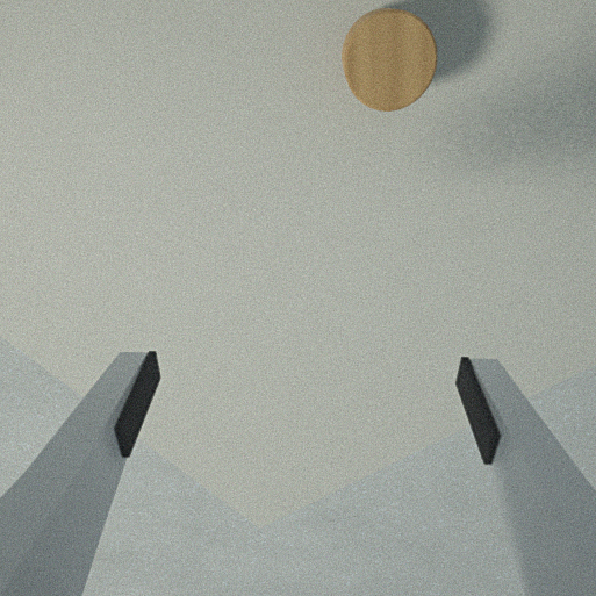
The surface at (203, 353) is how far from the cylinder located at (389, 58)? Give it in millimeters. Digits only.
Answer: 175
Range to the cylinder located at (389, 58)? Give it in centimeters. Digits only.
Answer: 16.4
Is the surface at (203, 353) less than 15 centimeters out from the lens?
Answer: No
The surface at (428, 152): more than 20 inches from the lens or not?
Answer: No
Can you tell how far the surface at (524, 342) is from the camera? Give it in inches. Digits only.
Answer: 10.2
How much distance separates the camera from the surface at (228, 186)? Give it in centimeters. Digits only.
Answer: 22.1
